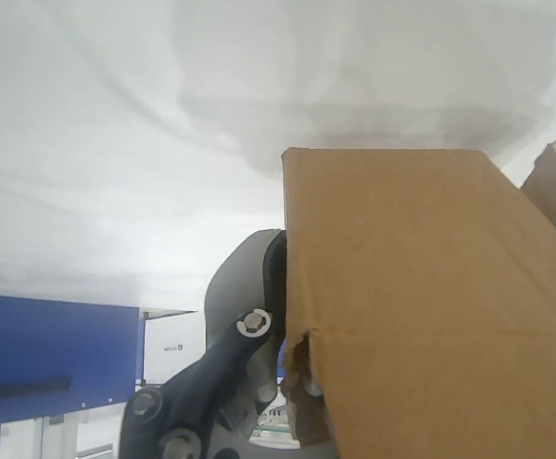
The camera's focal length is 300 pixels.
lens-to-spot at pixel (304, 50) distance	0.093 metres
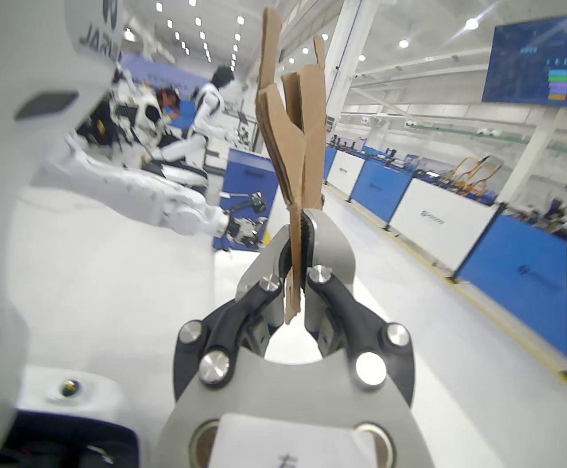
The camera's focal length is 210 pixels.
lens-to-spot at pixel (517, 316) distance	2.292 metres
